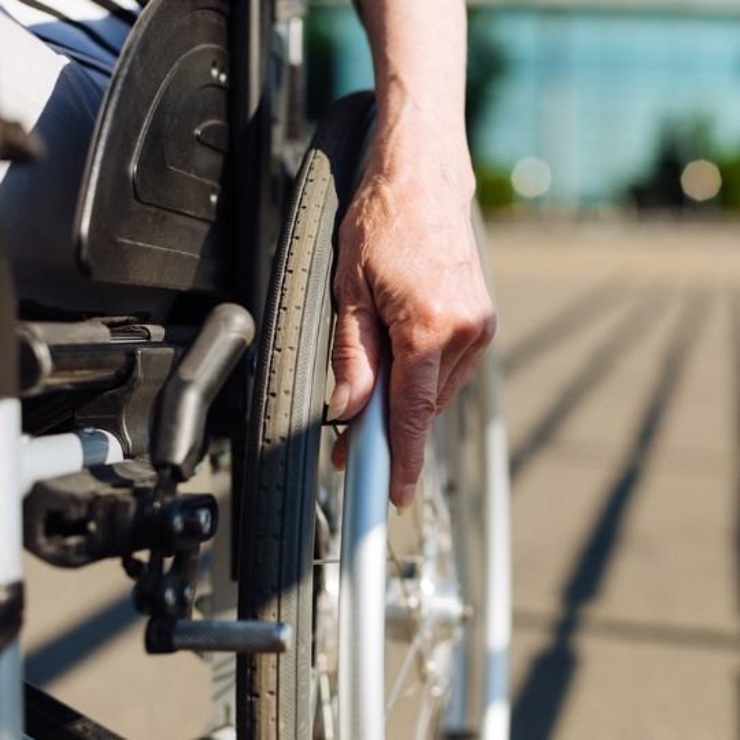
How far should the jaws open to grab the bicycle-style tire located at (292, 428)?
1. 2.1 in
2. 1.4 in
2
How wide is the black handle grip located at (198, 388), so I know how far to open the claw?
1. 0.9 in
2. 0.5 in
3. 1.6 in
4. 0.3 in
1
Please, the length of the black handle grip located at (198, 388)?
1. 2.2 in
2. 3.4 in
2
